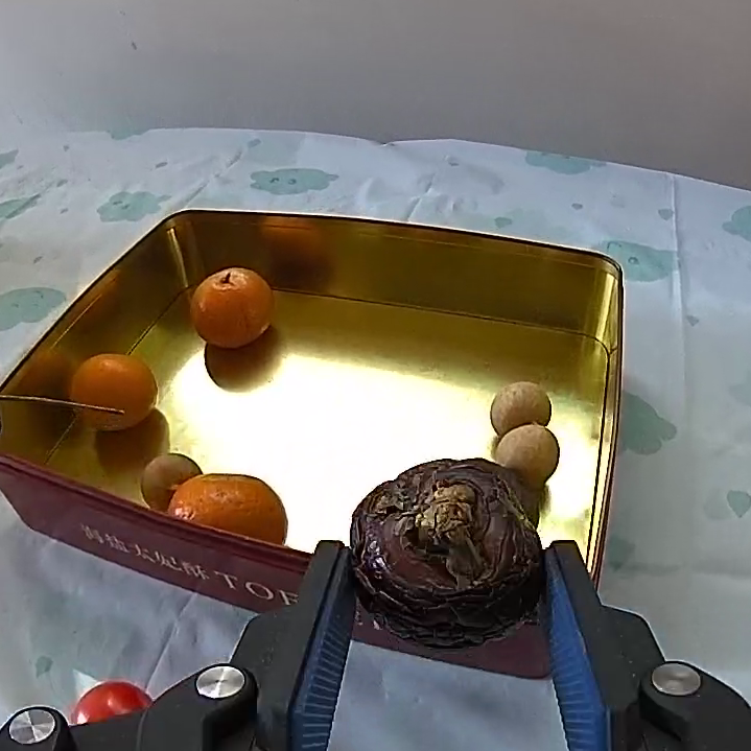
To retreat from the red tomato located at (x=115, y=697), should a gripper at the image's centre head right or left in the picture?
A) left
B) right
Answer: B
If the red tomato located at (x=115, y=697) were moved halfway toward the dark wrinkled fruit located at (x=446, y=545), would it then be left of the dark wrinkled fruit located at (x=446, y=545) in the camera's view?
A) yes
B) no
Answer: A
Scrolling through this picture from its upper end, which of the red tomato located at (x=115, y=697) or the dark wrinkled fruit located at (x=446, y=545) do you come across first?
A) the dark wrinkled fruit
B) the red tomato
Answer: A
